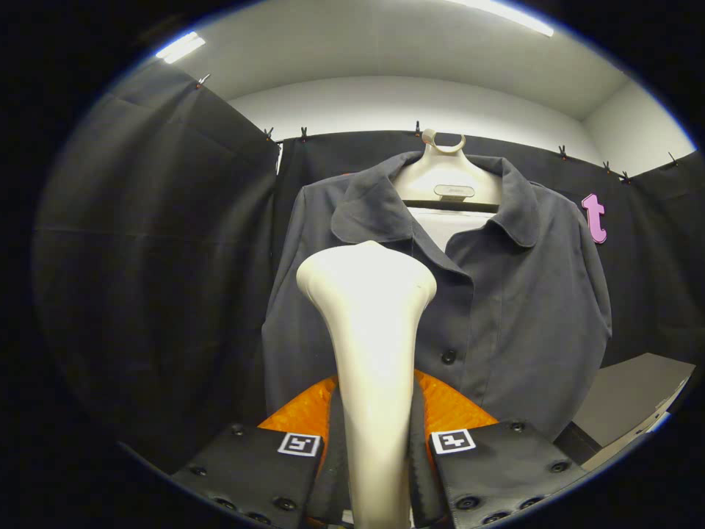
how far away is the dark grey button-up shirt seen at (526,308) from the camera in this shot
Answer in mm. Number only.
=> 216
From this vantage point, how far off is the cream-white garment steamer seen at (369,308), in mm? Number only.
=> 121
What's the depth of the point at (475,144) in this frame, in mm? Number only.
=> 959
